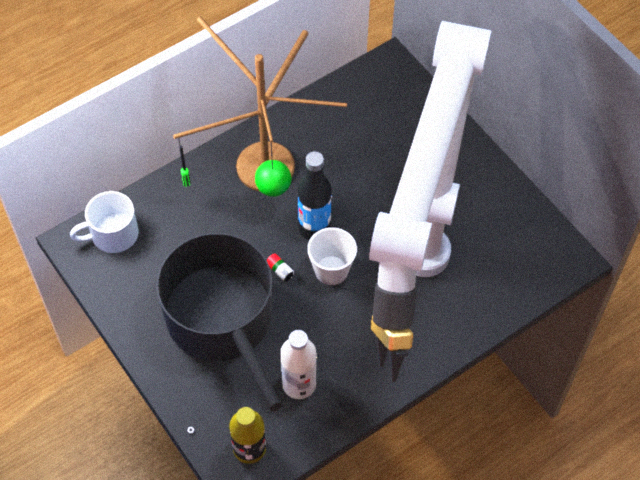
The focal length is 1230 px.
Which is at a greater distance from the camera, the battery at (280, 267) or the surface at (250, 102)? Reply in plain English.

The surface at (250, 102) is deeper.

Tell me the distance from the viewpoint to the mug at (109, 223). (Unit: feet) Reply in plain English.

It's 7.6 ft away.

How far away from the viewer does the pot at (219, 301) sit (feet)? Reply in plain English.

7.3 ft.

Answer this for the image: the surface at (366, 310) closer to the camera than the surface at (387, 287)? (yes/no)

no

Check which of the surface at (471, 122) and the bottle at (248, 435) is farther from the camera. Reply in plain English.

The farther one is the surface at (471, 122).

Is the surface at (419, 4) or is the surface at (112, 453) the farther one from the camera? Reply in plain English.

The surface at (112, 453) lies farther out.

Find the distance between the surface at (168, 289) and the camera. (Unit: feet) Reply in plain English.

Around 7.3 ft.

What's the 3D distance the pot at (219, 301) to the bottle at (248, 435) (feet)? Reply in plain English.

Estimated: 1.1 ft.

